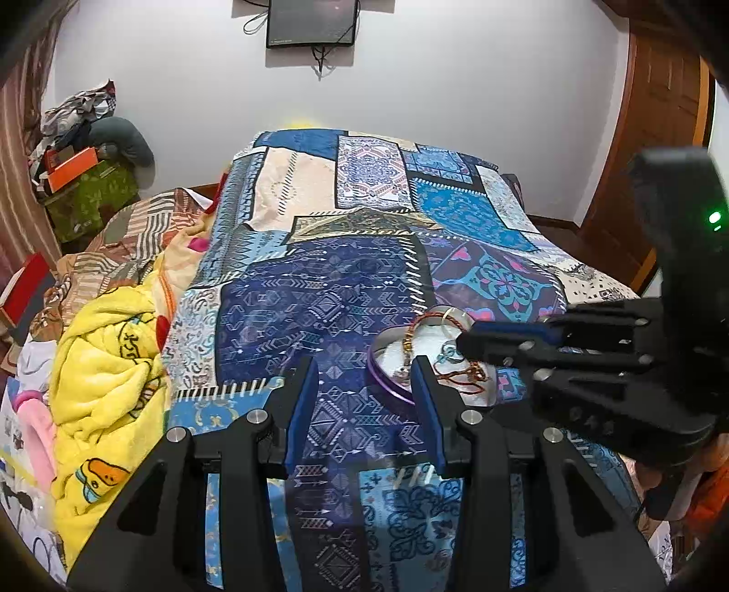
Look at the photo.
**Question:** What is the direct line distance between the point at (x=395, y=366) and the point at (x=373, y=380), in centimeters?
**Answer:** Close to 2.3 centimeters.

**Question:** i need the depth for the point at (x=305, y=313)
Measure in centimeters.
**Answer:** It's roughly 24.4 centimeters from the lens.

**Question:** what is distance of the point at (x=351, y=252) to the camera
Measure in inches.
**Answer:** It's 11.7 inches away.

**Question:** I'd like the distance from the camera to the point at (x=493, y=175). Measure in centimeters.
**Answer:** Depth: 72.5 centimeters.

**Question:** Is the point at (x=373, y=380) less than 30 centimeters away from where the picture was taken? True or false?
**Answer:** True

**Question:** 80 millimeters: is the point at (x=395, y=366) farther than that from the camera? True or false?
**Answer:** True

